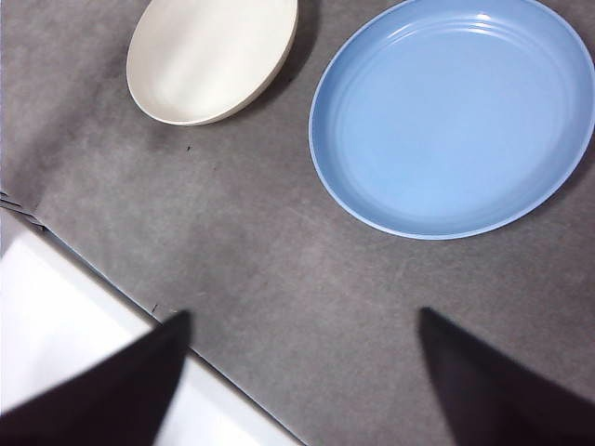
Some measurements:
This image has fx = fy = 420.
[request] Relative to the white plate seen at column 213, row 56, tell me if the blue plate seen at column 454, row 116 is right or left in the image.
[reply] Right
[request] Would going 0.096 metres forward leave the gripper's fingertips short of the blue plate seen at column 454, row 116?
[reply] Yes
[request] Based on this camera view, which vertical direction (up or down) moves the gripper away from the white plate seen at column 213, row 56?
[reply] Down
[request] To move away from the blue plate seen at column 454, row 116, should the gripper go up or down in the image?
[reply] Down
